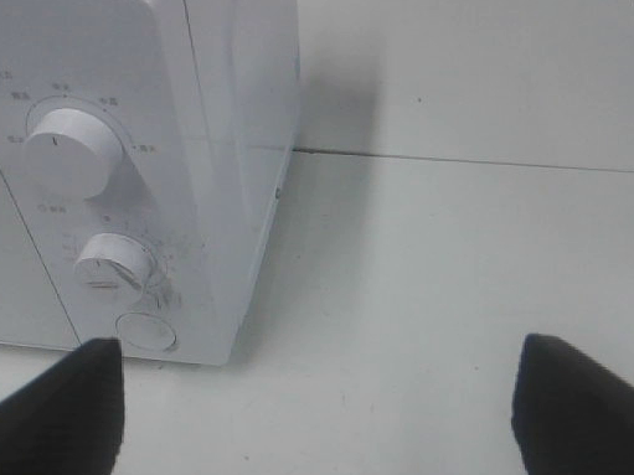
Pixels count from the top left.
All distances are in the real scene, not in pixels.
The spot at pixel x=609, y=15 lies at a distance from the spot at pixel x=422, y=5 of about 231mm.
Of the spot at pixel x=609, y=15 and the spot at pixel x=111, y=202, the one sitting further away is the spot at pixel x=609, y=15.
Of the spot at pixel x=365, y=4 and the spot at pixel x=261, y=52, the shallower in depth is the spot at pixel x=261, y=52.
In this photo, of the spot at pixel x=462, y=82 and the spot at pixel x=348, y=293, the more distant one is the spot at pixel x=462, y=82.
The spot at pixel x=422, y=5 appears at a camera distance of 805mm.
